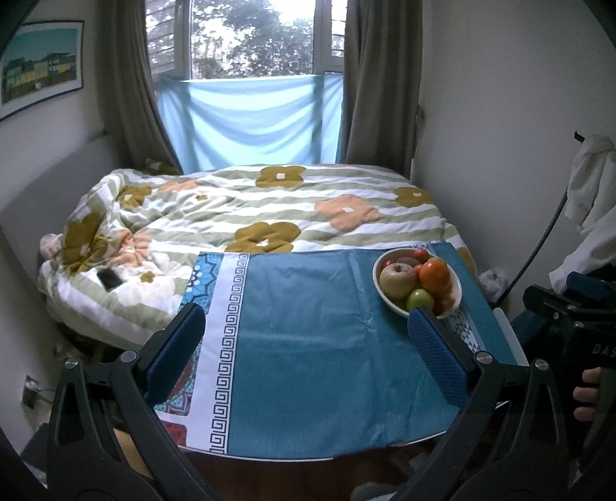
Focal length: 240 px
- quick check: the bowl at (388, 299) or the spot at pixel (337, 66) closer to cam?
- the bowl at (388, 299)
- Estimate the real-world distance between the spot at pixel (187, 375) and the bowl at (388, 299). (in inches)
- 14.7in
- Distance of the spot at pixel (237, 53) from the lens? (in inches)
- 44.7in
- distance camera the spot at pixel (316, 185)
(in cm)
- 121.5cm
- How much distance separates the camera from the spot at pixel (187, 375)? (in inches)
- 12.5in
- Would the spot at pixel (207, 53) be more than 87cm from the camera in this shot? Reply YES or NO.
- YES
